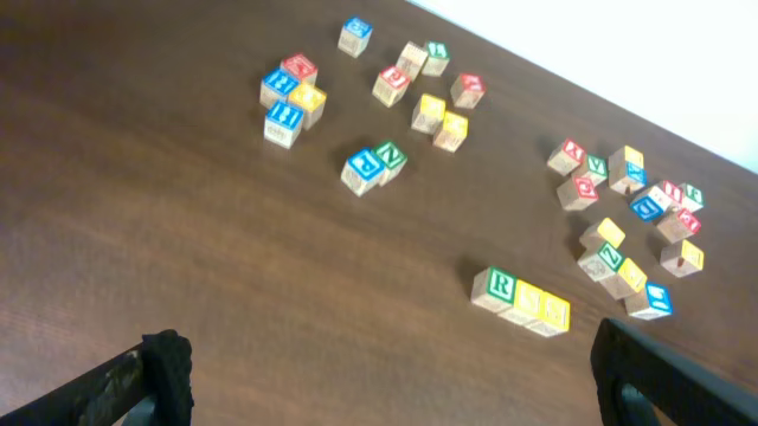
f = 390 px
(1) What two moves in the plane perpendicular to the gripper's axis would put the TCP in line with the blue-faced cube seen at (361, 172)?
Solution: 2 cm left, then 6 cm down
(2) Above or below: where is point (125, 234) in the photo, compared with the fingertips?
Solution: above
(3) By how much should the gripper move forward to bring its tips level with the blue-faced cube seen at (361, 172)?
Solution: 29 cm
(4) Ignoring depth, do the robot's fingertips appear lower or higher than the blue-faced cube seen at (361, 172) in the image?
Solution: lower
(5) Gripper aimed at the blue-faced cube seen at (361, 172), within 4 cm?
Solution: no
